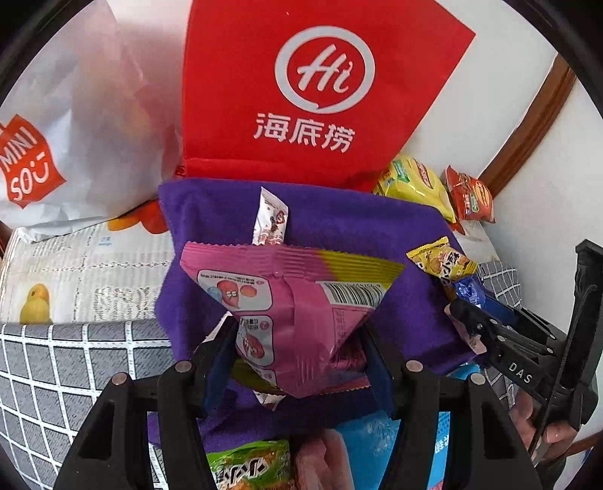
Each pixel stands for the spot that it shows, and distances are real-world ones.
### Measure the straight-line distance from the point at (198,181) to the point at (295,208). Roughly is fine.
~10 cm.

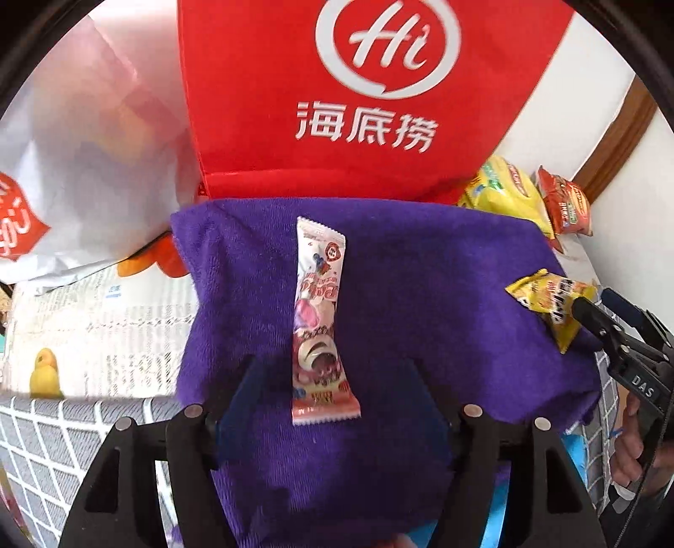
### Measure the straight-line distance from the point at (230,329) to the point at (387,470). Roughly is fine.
~12 cm.

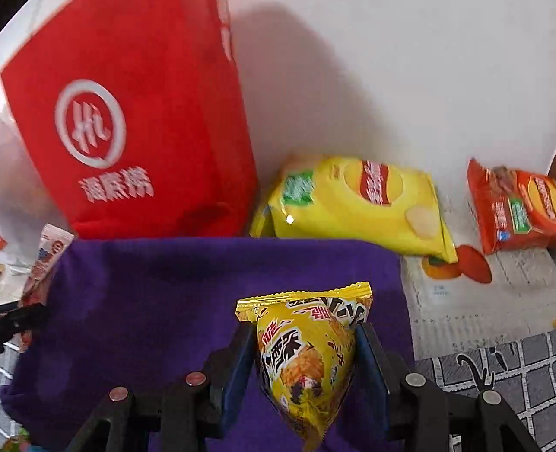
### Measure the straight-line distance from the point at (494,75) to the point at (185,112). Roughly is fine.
~34 cm.

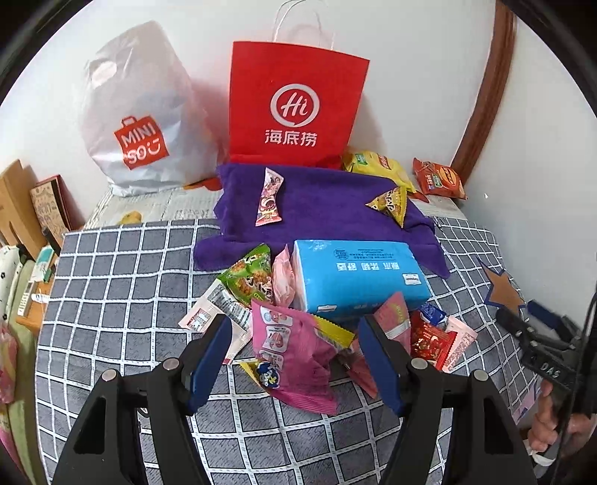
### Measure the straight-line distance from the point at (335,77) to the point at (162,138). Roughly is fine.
~30 cm.

